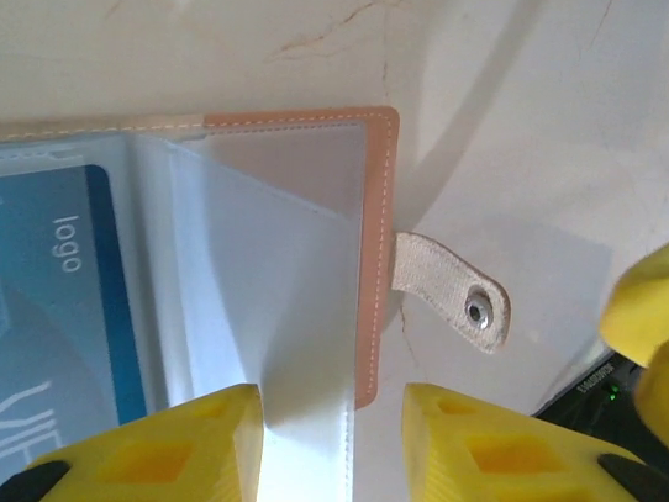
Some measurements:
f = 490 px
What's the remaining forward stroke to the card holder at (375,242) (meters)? About 0.068 m.
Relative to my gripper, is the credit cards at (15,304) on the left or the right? Left.
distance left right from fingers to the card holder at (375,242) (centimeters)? Right 1.4 cm.
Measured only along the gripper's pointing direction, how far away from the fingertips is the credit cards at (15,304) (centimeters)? About 0.6 cm.
